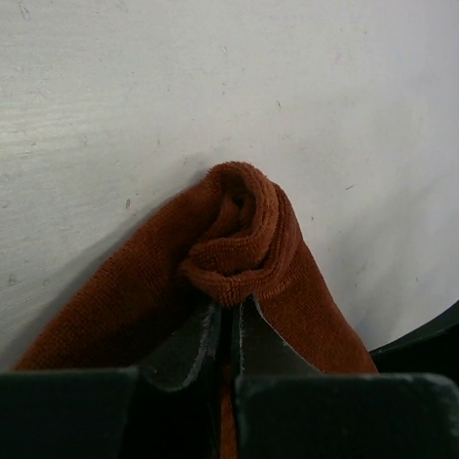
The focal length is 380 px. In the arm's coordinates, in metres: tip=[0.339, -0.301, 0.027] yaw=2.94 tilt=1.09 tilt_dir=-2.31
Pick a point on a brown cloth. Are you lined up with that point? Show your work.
Brown cloth: pixel (225, 239)
Where the gripper would land if lowered vertically: (233, 291)
Gap right in the picture: about -0.012 m
Gap up in the picture: about 0.021 m
Picture right, in the arm's axes = (cos(yaw), sin(yaw)) = (cos(2.94), sin(2.94)) = (-0.980, 0.200)
Picture up, in the arm's axes = (-sin(yaw), cos(yaw)) = (-0.200, -0.980)
Move = gap right * picture right + gap up * picture up = -0.012 * (-0.980, 0.200) + 0.021 * (-0.200, -0.980) = (0.008, -0.023) m
Goal = tip + move = (0.339, -0.301) + (0.008, -0.023) = (0.347, -0.324) m
Length of the move = sqrt(0.008^2 + (-0.023)^2) = 0.024 m
Lined up (within 0.02 m)? 0.024 >= 0.02, so no
